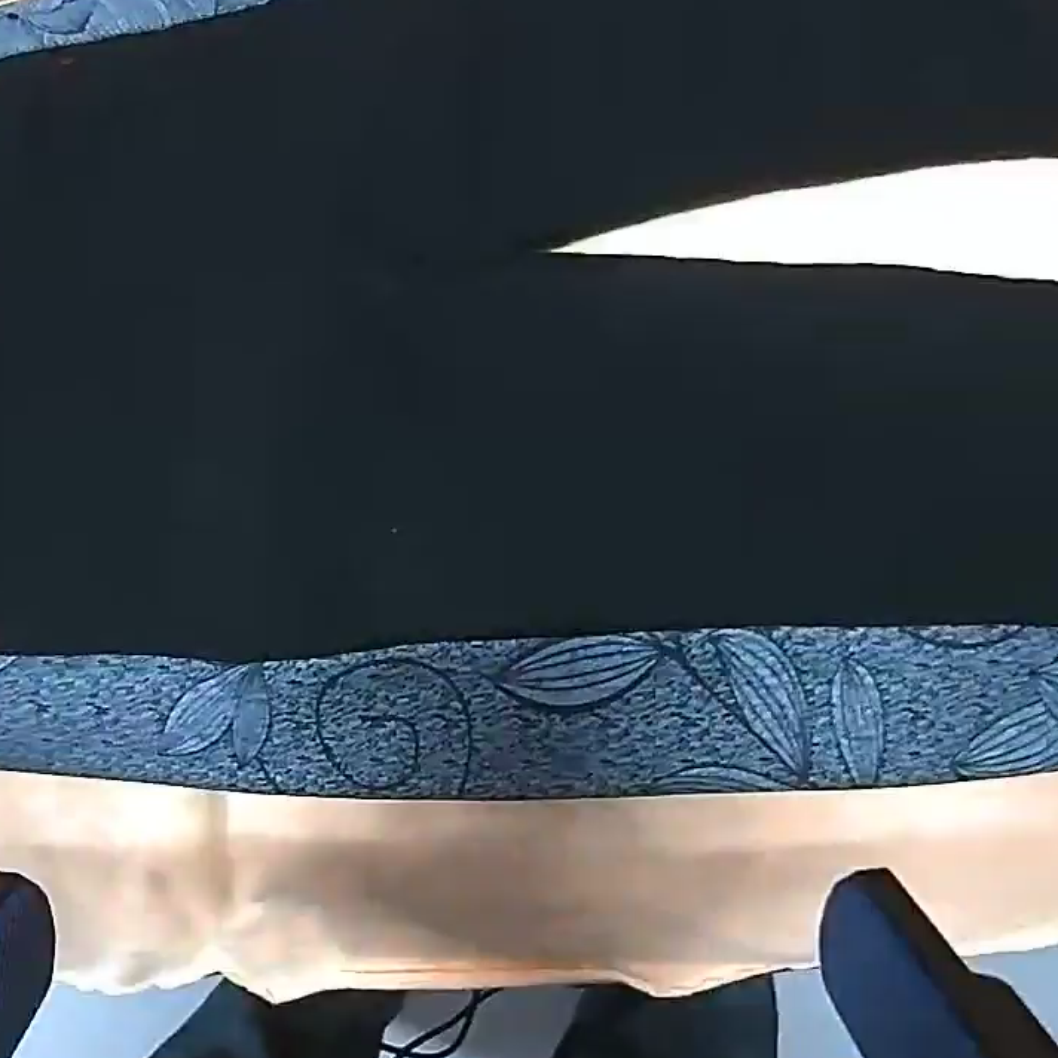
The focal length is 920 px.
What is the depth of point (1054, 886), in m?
0.260
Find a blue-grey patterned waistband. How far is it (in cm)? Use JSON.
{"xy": [724, 709], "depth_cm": 26.8}
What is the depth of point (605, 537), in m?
0.270
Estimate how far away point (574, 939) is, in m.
0.291
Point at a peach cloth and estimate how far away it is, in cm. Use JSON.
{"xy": [171, 883], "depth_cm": 30.3}
